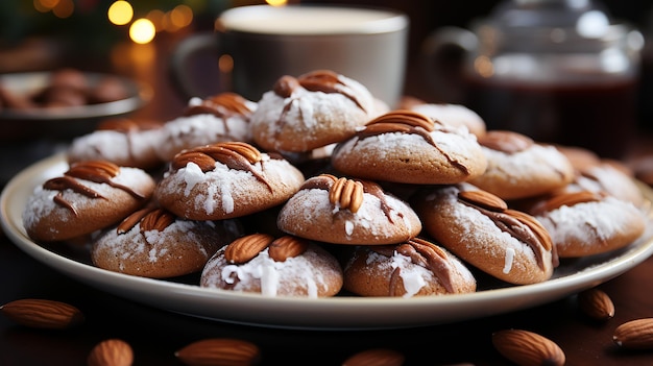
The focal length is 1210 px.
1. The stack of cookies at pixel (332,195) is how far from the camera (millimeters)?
420 mm
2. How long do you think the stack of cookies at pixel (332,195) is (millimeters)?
224 mm
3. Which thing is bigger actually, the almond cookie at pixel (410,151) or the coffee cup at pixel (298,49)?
the coffee cup
